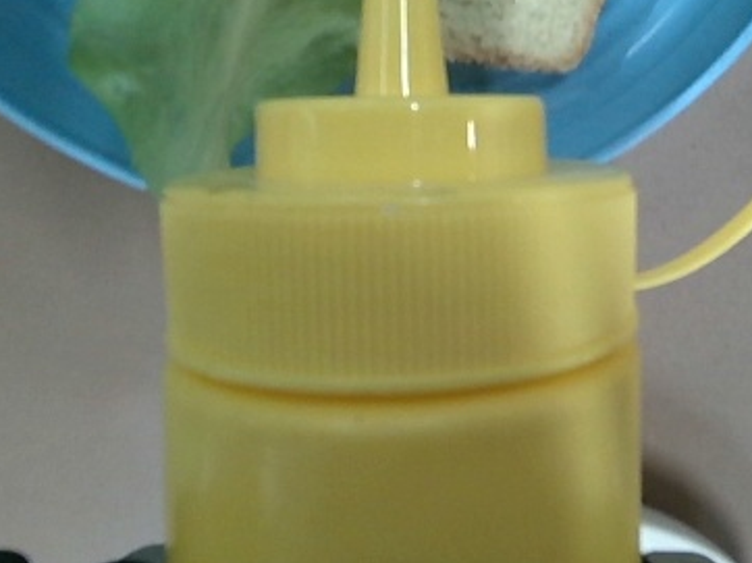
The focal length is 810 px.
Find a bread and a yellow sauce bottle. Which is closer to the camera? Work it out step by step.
Bread: pixel (524, 17), depth ~ 16.8 cm
Yellow sauce bottle: pixel (404, 323), depth ~ 7.7 cm
Compare the depths: 7.7 < 16.8
Answer: yellow sauce bottle
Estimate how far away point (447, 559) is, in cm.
8.0
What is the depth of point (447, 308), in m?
0.078
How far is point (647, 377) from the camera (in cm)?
24.6
